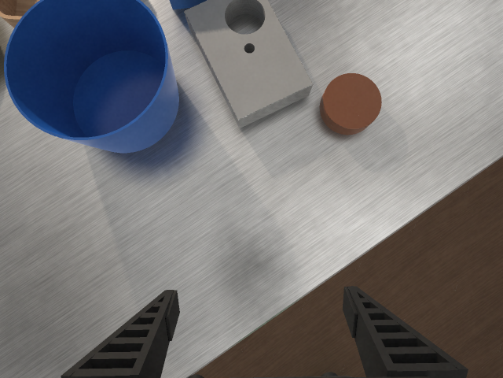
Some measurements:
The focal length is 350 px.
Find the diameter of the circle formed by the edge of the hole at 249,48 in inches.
around 0.4 inches
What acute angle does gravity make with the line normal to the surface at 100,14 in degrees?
around 84 deg
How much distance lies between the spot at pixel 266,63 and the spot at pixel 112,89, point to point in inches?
around 6.9 inches
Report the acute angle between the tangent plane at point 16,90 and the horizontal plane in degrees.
around 85 deg
